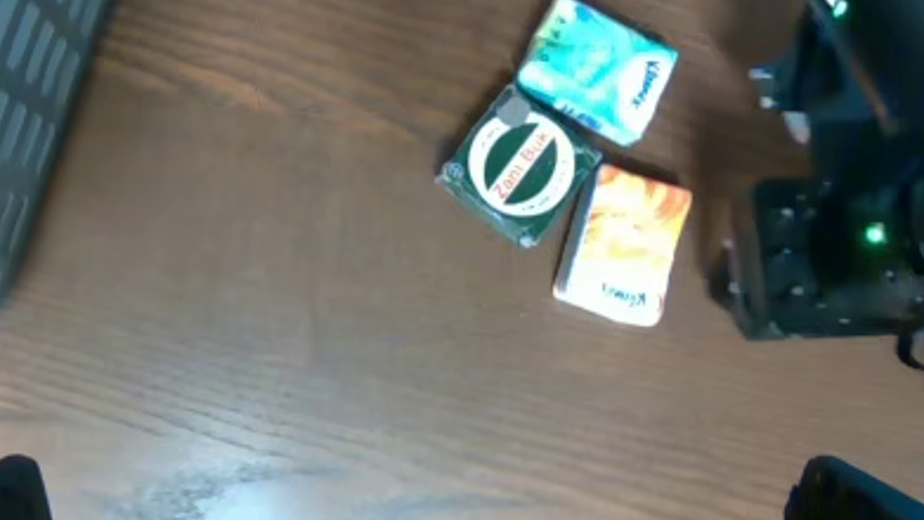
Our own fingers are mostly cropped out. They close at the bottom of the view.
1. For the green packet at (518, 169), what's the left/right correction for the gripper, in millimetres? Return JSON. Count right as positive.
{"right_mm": 55}
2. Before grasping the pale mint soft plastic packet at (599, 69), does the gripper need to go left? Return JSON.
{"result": false}
